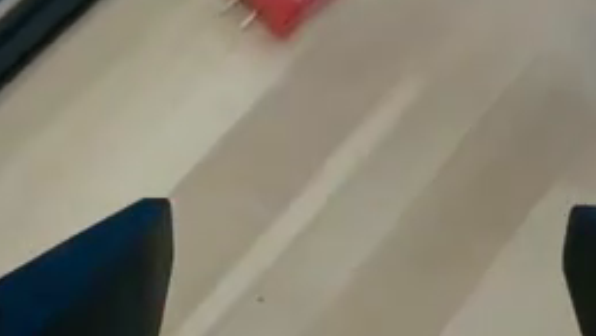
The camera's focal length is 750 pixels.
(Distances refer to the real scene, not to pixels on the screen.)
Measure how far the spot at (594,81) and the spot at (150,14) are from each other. Measured in 3D, the distance from the spot at (594,81) to the spot at (150,14) is 241 millimeters.
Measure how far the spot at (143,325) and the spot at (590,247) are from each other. Measured in 3D, the distance from the spot at (143,325) to the spot at (590,247) is 58 millimeters.
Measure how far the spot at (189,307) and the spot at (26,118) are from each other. Measured in 3D, the distance from the spot at (189,307) to the spot at (26,118) is 124 millimeters.
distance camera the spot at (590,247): From the lens, the spot at (590,247) is about 99 millimeters away.
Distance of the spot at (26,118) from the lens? The image puts the spot at (26,118) at a depth of 368 millimeters.
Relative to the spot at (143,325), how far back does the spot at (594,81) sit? The distance from the camera to the spot at (594,81) exceeds that to the spot at (143,325) by 305 millimeters.
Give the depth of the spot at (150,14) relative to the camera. Seen from the camera, the spot at (150,14) lies at a depth of 387 millimeters.
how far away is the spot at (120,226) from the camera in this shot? Looking through the camera, the spot at (120,226) is about 96 millimeters away.
